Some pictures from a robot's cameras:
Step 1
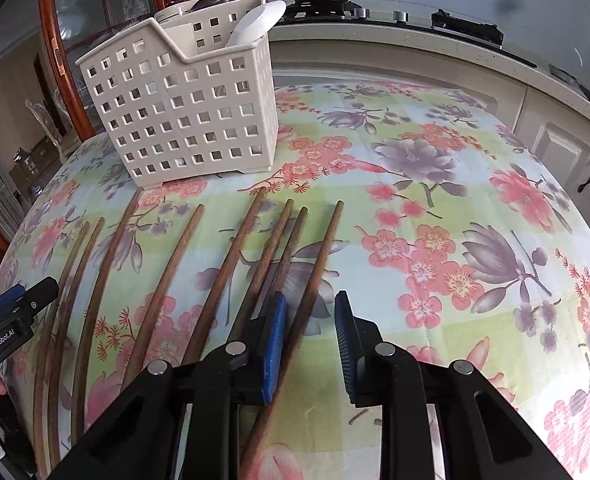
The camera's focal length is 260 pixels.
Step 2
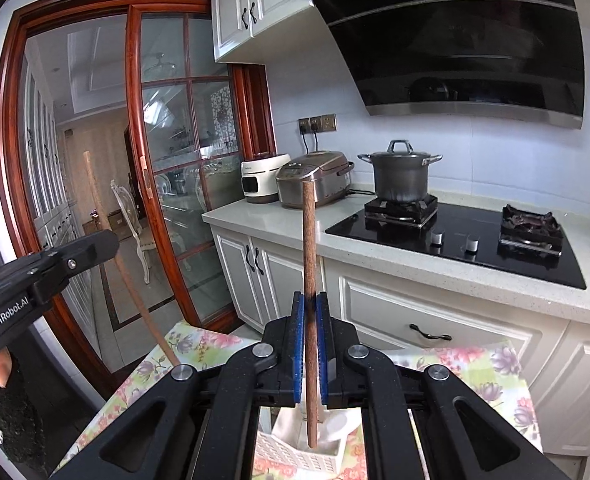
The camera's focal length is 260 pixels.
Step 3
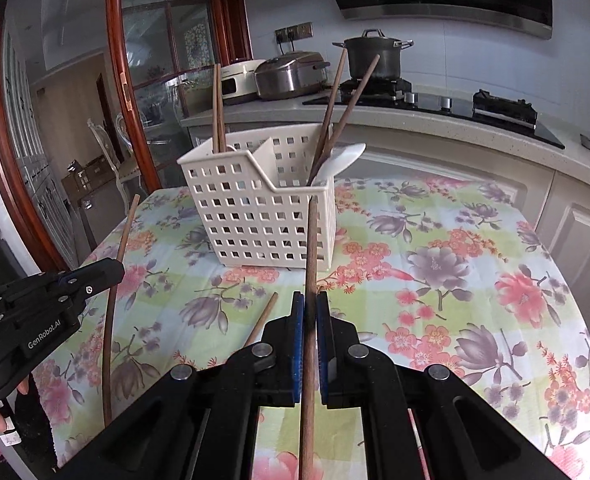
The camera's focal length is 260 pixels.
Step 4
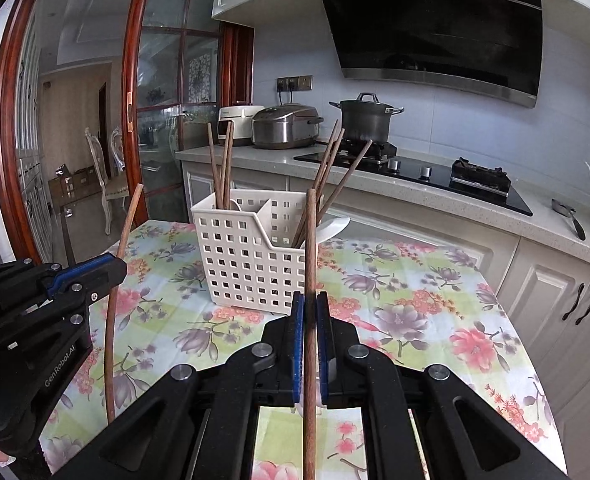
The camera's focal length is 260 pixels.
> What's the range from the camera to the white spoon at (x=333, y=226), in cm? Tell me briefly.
It's about 28.7 centimetres away.
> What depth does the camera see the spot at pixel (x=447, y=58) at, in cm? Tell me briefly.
Estimated at 69.4 centimetres.
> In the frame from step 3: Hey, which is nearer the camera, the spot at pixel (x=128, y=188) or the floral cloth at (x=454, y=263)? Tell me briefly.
The floral cloth at (x=454, y=263).
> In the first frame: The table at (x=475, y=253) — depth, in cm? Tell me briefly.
The camera is 14.0 centimetres from the table at (x=475, y=253).
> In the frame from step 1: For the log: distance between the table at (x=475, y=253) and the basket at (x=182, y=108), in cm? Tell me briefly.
Estimated: 23.1 centimetres.
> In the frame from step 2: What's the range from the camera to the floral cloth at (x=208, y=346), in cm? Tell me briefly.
Roughly 53.8 centimetres from the viewpoint.
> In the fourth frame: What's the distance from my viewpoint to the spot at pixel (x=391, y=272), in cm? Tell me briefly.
The camera is 43.6 centimetres from the spot at pixel (x=391, y=272).
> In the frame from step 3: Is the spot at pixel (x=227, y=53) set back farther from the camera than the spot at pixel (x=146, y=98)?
Yes
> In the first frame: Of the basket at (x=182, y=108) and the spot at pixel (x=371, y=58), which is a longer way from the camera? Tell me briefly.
That's the spot at pixel (x=371, y=58).
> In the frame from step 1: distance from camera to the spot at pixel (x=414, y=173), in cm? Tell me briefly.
The spot at pixel (x=414, y=173) sits about 19.5 centimetres away.
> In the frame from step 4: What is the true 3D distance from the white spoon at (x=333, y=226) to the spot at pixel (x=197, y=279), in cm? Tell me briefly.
It comes to 25.5 centimetres.
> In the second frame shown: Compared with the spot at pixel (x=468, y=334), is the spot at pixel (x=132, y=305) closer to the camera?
No
